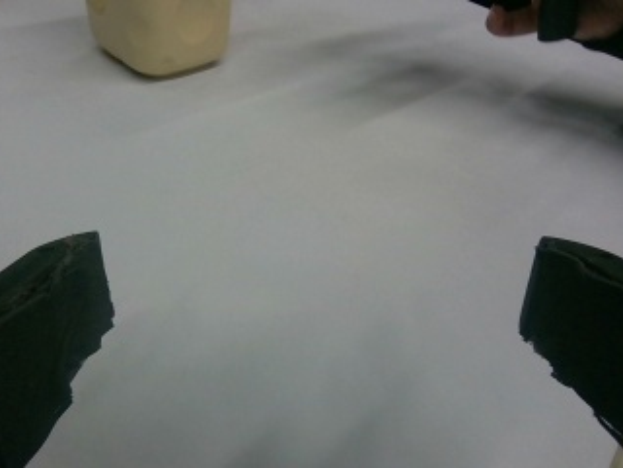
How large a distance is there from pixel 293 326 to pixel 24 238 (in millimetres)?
125

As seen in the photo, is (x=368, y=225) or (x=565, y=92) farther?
(x=565, y=92)

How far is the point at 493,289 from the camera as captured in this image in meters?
0.215

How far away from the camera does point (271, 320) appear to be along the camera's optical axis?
0.175m

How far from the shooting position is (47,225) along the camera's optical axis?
0.184 meters

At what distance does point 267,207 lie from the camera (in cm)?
22.3

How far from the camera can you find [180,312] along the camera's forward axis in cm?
16.9

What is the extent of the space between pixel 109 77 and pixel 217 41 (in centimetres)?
8.0

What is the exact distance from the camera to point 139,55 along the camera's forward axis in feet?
0.892

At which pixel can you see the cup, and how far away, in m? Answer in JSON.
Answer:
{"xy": [158, 34], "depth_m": 0.265}

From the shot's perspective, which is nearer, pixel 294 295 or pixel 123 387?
pixel 123 387

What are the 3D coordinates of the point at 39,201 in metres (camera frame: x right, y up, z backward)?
(-0.131, 0.016, -0.193)

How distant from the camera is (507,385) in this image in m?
0.179

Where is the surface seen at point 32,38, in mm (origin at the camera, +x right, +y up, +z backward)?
(-211, 148, -300)

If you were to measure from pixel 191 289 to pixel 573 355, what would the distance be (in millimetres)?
139

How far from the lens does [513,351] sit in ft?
0.628

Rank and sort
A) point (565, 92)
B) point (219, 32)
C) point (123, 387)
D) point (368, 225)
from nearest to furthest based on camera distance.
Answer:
point (123, 387) → point (368, 225) → point (219, 32) → point (565, 92)

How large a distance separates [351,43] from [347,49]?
0.61 inches
